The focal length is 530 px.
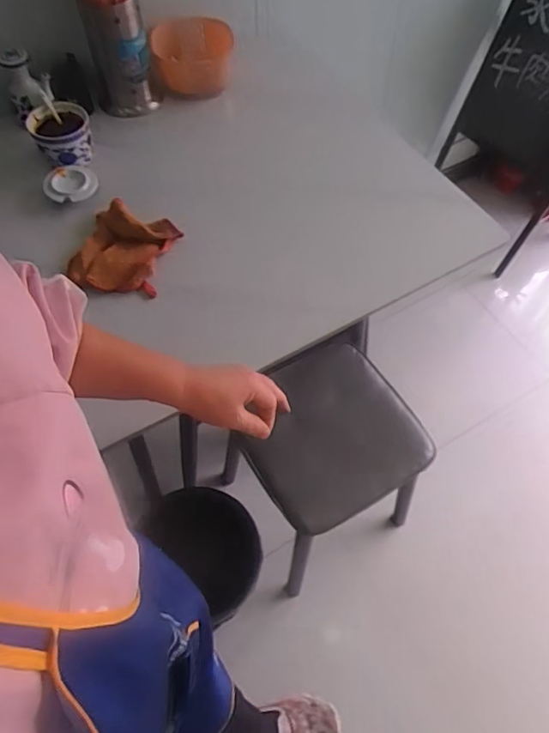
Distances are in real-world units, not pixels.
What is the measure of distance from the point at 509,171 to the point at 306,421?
1.096 metres

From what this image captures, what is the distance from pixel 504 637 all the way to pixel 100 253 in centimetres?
153.0

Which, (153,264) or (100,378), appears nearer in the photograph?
(100,378)

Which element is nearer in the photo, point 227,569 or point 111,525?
point 111,525

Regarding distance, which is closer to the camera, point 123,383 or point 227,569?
point 123,383

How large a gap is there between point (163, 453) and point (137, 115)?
0.848 m

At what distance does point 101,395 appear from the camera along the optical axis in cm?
50.2

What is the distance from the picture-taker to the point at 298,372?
41.00 inches

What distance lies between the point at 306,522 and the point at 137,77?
828 mm

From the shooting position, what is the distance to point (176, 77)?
99.8cm

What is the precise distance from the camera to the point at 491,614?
1.572 m

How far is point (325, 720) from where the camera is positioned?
1.045m

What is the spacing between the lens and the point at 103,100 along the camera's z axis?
97.4 centimetres

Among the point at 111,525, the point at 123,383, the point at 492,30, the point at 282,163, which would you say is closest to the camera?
the point at 111,525

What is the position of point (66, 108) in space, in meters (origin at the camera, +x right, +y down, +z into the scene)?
(-0.343, -0.425, 0.879)

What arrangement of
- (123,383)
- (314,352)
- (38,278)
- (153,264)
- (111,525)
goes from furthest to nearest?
(314,352) > (153,264) > (123,383) > (38,278) > (111,525)

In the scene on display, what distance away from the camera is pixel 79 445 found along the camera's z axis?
296mm

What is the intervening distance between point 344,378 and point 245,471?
45.2 centimetres

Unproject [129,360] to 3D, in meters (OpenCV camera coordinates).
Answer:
(-0.133, -0.006, 0.488)

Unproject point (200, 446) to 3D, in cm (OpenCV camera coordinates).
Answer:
(-19.6, 21.2, 140.6)

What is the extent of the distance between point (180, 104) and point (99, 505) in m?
0.904

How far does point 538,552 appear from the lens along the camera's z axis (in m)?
1.564

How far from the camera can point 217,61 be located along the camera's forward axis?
3.104ft
